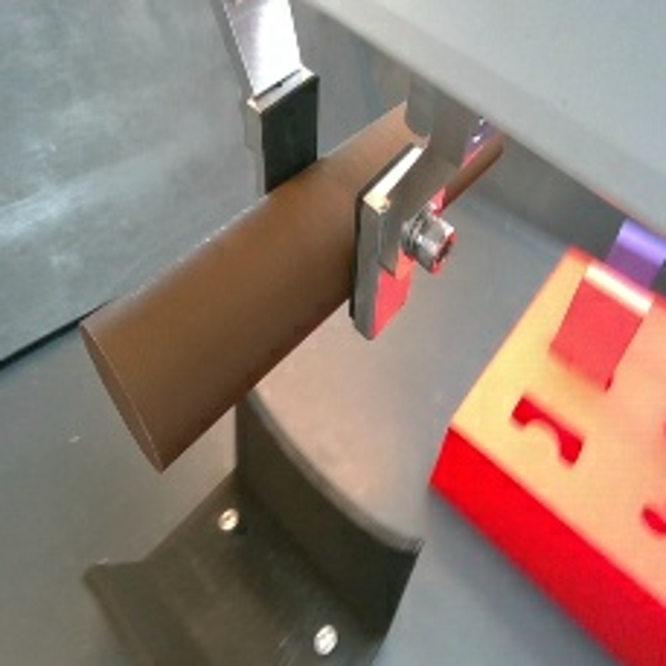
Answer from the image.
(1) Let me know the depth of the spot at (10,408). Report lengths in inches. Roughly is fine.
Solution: Approximately 12in
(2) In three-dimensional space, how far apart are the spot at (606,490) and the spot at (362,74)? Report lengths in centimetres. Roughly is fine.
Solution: Approximately 49cm
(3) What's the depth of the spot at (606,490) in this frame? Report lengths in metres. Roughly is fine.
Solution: Approximately 0.27m
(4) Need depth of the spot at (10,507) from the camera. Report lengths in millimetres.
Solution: Approximately 259mm
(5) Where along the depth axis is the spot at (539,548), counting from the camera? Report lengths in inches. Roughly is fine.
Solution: Approximately 11in
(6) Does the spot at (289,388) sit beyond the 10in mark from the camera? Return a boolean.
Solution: True
